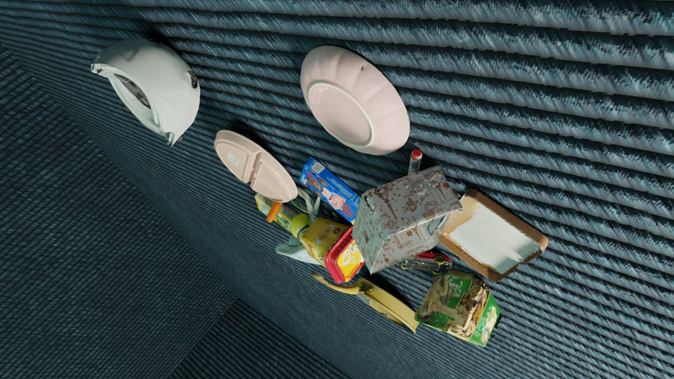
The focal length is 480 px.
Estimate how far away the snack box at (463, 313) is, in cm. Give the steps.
Edges: (427, 292), (499, 320)
Physical size ≈ 14.6 cm
Apparent size = √((499 − 427)² + (320 − 292)²) = 77 px
Depth = focal length × physical size / apparent size = 480 × 14.6 / 77 = 91.0 cm
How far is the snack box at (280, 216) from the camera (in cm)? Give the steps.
Edges: (254, 197), (291, 221)
Physical size ≈ 12.1 cm
Apparent size = √((291 − 254)² + (221 − 197)²) = 44 px
Depth = focal length × physical size / apparent size = 480 × 12.1 / 44 = 132.0 cm
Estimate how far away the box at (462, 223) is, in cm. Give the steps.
Edges: (352, 226), (547, 239)
Physical size ≈ 29.9 cm
Apparent size = √((547 − 352)² + (239 − 226)²) = 195 px
Depth = focal length × physical size / apparent size = 480 × 29.9 / 195 = 73.6 cm
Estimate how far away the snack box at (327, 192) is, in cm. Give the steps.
Edges: (303, 167), (357, 211)
Physical size ≈ 14.0 cm
Apparent size = √((357 − 303)² + (211 − 167)²) = 70 px
Depth = focal length × physical size / apparent size = 480 × 14.0 / 70 = 96.0 cm
